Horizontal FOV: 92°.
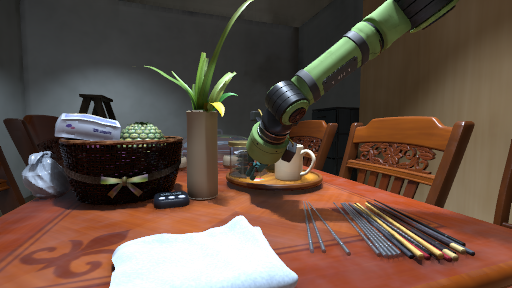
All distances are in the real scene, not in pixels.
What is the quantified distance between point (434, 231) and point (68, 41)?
3881 millimetres

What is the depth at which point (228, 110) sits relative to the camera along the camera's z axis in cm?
365.8

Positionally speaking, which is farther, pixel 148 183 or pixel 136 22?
pixel 136 22

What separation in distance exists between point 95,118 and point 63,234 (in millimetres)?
309

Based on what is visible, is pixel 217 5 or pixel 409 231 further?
pixel 217 5

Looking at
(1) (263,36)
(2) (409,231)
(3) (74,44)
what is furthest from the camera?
(1) (263,36)

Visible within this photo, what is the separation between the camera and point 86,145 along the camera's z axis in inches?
19.01

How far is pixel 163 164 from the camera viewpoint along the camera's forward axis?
556 millimetres

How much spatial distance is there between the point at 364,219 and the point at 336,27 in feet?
10.222

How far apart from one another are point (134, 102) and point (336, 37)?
2.703 m

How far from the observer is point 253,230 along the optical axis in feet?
1.076

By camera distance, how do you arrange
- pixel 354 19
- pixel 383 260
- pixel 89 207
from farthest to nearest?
1. pixel 354 19
2. pixel 89 207
3. pixel 383 260

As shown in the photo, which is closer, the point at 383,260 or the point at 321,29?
the point at 383,260

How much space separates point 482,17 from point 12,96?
399.6cm

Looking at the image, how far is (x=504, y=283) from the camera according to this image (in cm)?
29.6

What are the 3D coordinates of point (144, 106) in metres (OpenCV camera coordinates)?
(-1.485, -0.500, 3.296)

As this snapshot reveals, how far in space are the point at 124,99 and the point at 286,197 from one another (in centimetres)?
325.1

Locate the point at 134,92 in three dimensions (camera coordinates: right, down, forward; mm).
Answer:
(-1594, -676, 3247)

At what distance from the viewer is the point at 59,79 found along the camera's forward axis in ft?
9.779

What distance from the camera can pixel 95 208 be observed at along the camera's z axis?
50.2 cm

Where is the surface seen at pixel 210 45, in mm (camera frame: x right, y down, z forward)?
(-646, -1398, 3512)

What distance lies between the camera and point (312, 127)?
4.197 ft

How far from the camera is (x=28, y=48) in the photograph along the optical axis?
2866 mm
